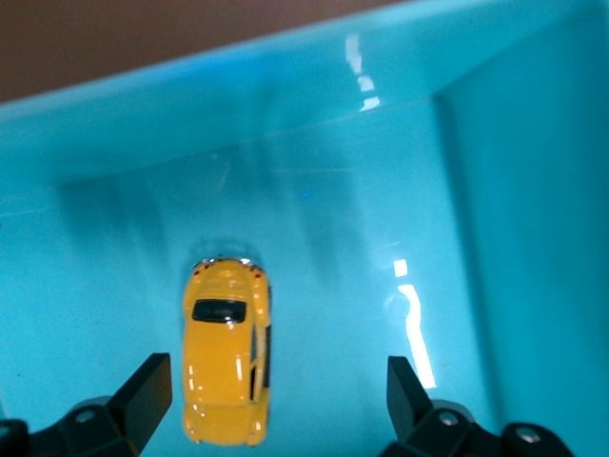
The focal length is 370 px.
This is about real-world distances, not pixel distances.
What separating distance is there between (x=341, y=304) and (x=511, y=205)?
0.10 metres

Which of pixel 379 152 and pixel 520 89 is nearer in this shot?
pixel 520 89

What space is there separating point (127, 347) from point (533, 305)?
22.2cm

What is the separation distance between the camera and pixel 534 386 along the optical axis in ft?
0.60

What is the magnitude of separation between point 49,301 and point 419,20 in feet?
0.79

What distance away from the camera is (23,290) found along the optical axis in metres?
0.22

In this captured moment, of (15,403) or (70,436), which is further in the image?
(15,403)

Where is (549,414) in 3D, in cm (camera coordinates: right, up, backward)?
(11.7, -8.9, -17.6)

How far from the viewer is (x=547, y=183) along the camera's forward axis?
0.14 meters

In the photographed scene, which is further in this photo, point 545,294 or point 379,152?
point 379,152

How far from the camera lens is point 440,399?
0.710 ft

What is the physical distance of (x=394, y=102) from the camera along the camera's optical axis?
0.19 m

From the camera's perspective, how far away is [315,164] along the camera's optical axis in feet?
0.67

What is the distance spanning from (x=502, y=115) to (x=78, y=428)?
0.620 ft

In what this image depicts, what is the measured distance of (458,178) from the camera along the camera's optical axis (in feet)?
0.66

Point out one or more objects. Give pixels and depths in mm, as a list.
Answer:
- car [227, 350]: 183 mm

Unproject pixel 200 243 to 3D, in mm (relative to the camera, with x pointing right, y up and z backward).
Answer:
(-61, -8, -211)

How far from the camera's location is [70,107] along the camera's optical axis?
0.11 m
